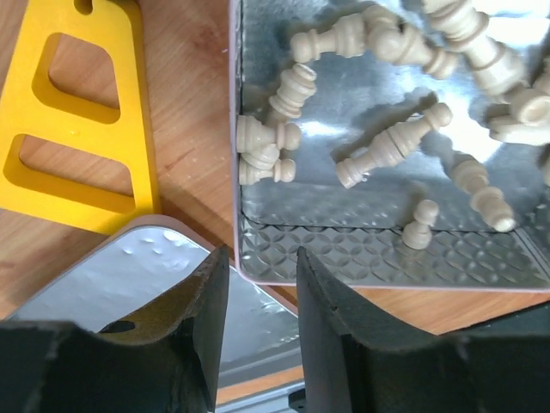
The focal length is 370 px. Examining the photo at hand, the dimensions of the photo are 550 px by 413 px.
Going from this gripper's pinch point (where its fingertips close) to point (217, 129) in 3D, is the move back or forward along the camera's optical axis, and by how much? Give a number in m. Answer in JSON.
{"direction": "forward", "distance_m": 0.037}

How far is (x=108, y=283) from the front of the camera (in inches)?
9.28

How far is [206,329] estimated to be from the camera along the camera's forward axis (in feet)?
0.281

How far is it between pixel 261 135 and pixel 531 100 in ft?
0.366

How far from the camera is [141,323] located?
2.88 inches

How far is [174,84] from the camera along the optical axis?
17.1 centimetres

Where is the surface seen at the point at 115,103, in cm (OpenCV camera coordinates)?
(-7.7, -4.9, 17.7)

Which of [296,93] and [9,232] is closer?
[296,93]

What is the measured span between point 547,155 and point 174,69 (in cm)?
18.6

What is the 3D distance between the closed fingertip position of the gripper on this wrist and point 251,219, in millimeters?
65

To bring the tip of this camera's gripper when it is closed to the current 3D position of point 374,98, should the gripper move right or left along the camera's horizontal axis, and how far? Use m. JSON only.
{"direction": "right", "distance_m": 0.050}

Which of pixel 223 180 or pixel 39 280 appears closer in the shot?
pixel 223 180

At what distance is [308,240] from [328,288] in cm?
10.9

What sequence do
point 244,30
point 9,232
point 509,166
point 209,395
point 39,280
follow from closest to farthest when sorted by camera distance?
point 209,395, point 244,30, point 509,166, point 9,232, point 39,280

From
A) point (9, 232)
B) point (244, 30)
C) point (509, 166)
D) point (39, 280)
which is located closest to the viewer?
point (244, 30)

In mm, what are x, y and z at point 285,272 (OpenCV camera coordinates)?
(5, 34, 193)

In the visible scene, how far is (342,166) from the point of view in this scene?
0.186m

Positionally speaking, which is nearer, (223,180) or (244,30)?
(244,30)

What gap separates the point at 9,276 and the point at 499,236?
1.056 ft

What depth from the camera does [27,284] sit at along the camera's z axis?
0.863 ft

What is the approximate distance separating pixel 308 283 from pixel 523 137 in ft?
0.421

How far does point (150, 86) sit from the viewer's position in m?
0.172

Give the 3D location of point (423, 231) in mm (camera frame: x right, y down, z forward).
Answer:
(82, 14, 206)

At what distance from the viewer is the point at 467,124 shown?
0.179 meters

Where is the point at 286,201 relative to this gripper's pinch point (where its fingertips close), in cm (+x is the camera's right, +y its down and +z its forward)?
(1.1, -2.2, 5.7)

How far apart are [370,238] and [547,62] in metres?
0.114

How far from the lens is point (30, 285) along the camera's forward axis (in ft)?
0.867
